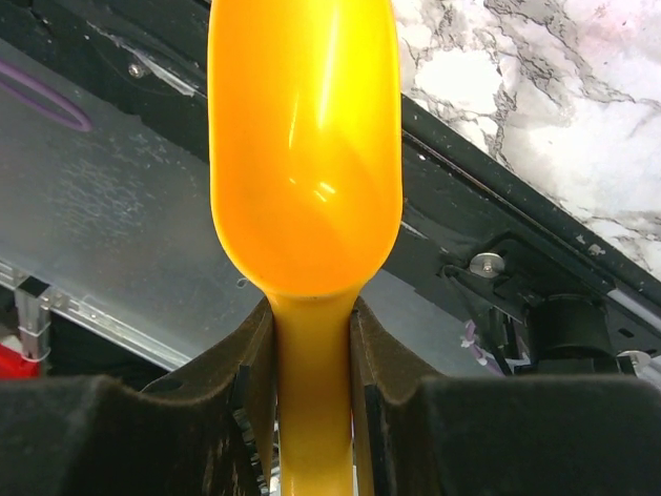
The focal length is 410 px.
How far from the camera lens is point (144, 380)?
2.674ft

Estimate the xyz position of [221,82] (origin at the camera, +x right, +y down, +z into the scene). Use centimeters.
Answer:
(-3.4, -5.1, 12.7)

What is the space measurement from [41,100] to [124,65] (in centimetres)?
11.0

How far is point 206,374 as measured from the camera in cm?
7.9

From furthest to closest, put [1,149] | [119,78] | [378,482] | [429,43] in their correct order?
[1,149], [119,78], [429,43], [378,482]

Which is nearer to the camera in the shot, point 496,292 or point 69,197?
point 496,292

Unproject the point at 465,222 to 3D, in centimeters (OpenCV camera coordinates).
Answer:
(11.4, -2.2, 34.8)

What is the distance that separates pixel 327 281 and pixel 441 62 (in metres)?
0.209

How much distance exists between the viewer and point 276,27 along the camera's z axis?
0.131 metres

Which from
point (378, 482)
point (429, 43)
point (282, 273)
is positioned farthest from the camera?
point (429, 43)

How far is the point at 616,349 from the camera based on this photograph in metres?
0.383

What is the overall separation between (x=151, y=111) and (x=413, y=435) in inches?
14.76

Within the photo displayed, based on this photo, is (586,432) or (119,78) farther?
(119,78)

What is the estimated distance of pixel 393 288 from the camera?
42.0 centimetres

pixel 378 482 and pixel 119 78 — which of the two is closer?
pixel 378 482

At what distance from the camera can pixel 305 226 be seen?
0.428 feet

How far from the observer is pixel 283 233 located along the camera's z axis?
0.129 m

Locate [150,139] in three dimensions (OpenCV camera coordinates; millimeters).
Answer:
(-163, -99, 374)

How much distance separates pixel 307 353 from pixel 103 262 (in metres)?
0.504

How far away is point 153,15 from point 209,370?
12.19 inches

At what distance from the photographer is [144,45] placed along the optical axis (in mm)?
315

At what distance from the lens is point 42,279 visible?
0.612 m

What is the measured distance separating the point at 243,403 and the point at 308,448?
0.062 meters
